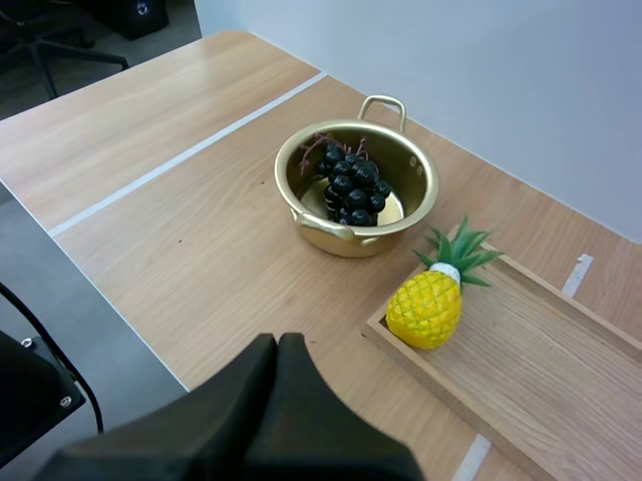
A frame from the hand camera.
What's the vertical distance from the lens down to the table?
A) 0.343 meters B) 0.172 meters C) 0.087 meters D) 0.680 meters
A)
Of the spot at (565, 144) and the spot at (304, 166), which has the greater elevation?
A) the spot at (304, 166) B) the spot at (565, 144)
B)
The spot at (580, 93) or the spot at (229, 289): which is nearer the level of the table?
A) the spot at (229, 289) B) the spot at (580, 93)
A)
